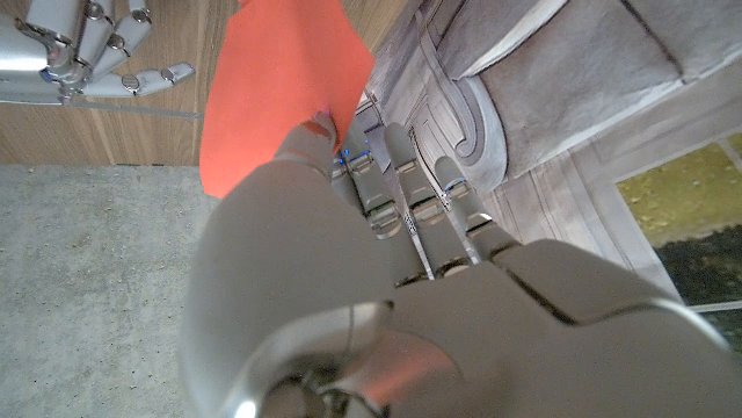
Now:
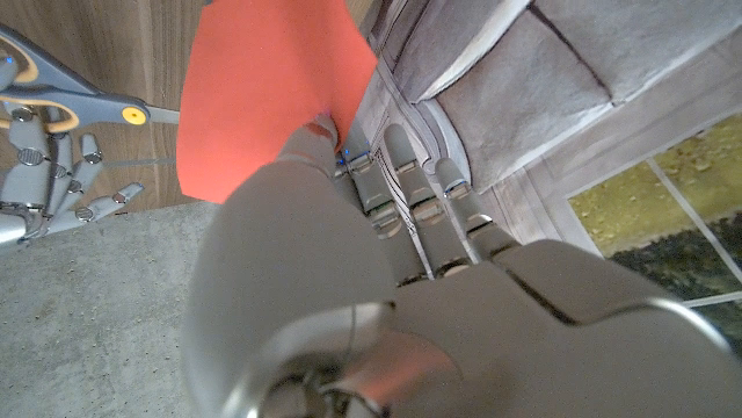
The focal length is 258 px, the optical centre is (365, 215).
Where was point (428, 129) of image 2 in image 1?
[467, 108]
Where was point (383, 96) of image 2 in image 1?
[423, 74]
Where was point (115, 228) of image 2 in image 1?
[151, 177]
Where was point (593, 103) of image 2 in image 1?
[658, 81]
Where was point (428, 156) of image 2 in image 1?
[463, 137]
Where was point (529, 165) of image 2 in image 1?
[574, 148]
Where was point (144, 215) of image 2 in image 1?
[177, 170]
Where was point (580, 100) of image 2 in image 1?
[643, 77]
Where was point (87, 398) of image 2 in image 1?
[107, 328]
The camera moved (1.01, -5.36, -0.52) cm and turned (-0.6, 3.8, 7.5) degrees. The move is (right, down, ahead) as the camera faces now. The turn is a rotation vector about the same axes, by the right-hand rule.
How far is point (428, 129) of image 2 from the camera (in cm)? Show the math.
Same point in image 1: (467, 108)
Lens distortion: small, but non-square pixels can throw off triangulation
Depth by eye ≈ 45.5 cm
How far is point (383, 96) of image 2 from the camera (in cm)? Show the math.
Same point in image 1: (423, 74)
Lens distortion: small, but non-square pixels can throw off triangulation
Depth by eye ≈ 50.9 cm
